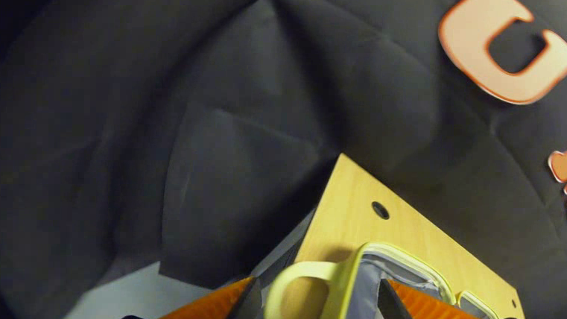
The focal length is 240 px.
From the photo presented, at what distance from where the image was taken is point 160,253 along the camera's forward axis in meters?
0.812

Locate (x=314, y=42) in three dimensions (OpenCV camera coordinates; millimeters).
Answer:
(58, -306, 482)

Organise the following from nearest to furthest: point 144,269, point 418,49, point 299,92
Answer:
point 418,49
point 299,92
point 144,269

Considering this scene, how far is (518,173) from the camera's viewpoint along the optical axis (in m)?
0.362

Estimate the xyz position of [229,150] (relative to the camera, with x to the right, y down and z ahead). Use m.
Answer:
(-0.147, -0.031, 0.642)

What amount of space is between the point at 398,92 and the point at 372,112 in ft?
0.285

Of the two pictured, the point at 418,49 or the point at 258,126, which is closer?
the point at 418,49

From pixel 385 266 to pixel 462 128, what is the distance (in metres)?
0.423

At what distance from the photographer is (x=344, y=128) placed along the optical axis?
591mm

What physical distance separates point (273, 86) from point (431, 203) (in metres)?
0.562

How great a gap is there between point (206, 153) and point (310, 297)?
0.522 meters

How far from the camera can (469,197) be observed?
1.575 ft

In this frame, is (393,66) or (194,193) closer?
(393,66)

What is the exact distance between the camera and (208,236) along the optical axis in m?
0.764

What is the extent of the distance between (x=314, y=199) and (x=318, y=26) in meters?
0.535

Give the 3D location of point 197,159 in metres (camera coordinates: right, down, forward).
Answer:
(-0.245, -0.003, 0.643)

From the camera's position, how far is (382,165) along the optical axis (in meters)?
0.610

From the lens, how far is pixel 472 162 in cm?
45.5

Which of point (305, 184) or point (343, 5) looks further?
point (305, 184)

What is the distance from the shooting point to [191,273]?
84.0cm

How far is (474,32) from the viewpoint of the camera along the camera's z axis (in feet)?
1.040

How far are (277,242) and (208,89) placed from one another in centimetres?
59.4

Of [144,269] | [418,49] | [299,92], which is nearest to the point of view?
[418,49]
